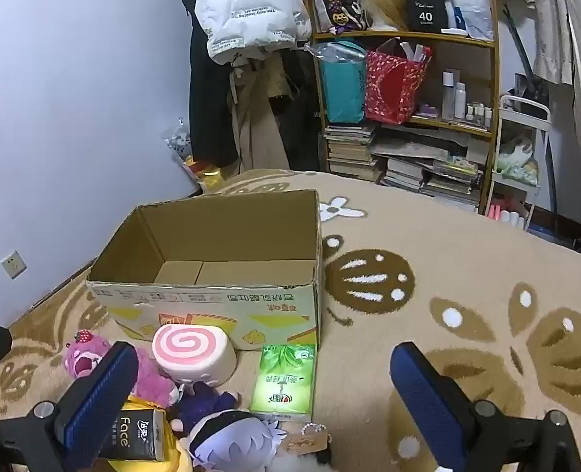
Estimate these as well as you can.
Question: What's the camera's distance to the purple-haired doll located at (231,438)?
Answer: roughly 19.2 cm

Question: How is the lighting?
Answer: The scene is evenly and brightly lit.

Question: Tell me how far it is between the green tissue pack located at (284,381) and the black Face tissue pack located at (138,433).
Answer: roughly 13.8 cm

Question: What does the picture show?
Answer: A gripper over a bed with a floral sheet, holding an open cardboard box, plush toys and small packs, with shelves and hanging clothes behind.

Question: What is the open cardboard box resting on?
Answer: A bed with a floral sheet

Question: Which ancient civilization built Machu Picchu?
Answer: The Inca

